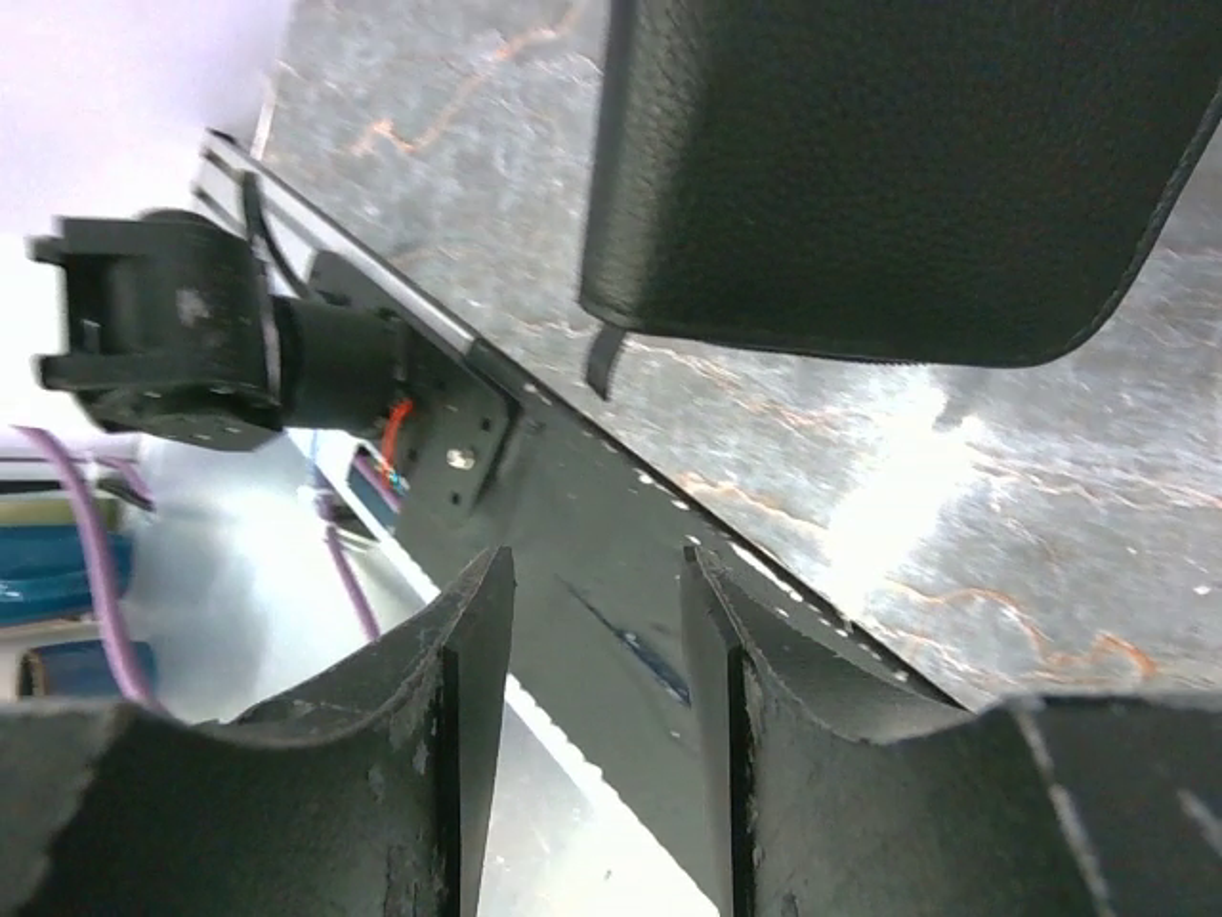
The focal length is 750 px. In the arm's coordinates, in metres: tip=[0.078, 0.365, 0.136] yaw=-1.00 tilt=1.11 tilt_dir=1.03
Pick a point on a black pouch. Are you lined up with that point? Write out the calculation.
Black pouch: at (846, 180)
Spot straight below the gripper: (851, 543)
Error right in the picture ≈ 0.052 m
Error up in the picture ≈ 0.064 m
Picture right, in the arm's axes = (cos(yaw), sin(yaw)) = (cos(-1.00), sin(-1.00)) = (0.540, -0.841)
Picture up, in the arm's axes = (-sin(yaw), cos(yaw)) = (0.841, 0.540)
Move = error right × picture right + error up × picture up = 0.052 × (0.540, -0.841) + 0.064 × (0.841, 0.540) = (0.082, -0.009) m
New position = tip + move = (0.078, 0.365) + (0.082, -0.009) = (0.160, 0.356) m
Length of the move = √(0.082² + (-0.009)²) = 0.082 m
Lined up (within 0.02 m)? 0.082 ≥ 0.02, so no
